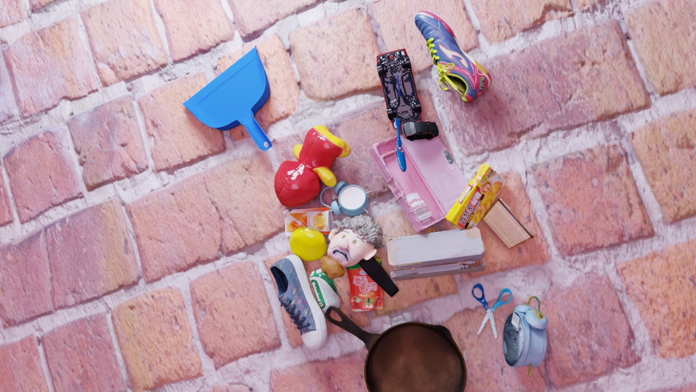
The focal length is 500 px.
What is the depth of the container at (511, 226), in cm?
113.2
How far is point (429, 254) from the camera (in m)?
1.092
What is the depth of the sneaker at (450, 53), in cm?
115.9
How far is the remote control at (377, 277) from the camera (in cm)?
117.8
